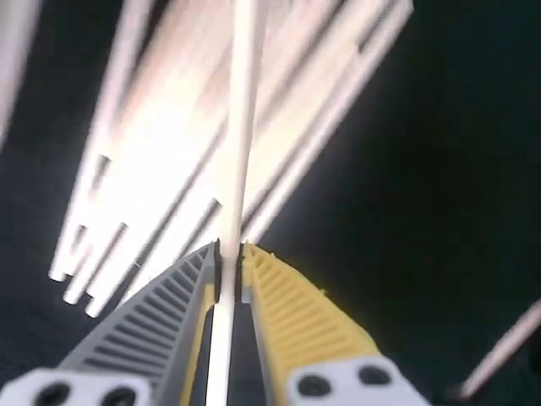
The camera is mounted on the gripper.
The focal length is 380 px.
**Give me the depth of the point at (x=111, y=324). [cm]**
9.1 cm

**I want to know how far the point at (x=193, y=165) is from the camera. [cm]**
20.7 cm

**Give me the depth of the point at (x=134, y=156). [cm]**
21.0 cm

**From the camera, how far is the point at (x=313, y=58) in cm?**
19.2 cm

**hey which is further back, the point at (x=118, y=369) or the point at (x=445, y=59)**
The point at (x=445, y=59)

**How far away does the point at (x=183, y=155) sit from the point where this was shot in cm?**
20.6 cm

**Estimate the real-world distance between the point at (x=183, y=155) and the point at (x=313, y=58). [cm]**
8.3 cm

